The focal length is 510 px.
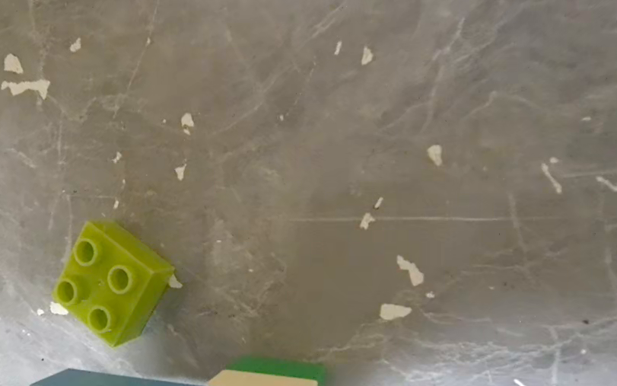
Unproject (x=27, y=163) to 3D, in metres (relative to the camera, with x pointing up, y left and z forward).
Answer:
(0.012, 0.114, 0.198)

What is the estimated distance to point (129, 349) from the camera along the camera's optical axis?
18.6 centimetres

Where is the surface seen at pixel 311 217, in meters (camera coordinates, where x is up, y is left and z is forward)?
(-0.009, 0.000, 0.180)

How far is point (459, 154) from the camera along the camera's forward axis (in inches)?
6.89

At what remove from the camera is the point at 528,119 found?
17.3 centimetres

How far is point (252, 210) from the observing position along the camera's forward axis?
183mm

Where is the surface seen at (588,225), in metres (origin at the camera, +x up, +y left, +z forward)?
(-0.011, -0.081, 0.169)

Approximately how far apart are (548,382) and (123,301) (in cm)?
13.9

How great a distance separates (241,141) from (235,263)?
0.040m

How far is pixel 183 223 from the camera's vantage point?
0.186 m

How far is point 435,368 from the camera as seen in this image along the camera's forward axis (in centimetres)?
17.1

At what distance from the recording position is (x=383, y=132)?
179mm

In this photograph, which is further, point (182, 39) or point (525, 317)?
point (182, 39)

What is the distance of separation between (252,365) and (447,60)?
11.1cm

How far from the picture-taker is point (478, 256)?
0.565 feet

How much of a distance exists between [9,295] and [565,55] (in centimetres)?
21.4

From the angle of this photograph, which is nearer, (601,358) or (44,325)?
(601,358)

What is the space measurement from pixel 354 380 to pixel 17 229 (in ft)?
0.479

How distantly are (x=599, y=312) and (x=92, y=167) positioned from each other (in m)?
0.177

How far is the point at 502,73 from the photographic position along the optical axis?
0.175m
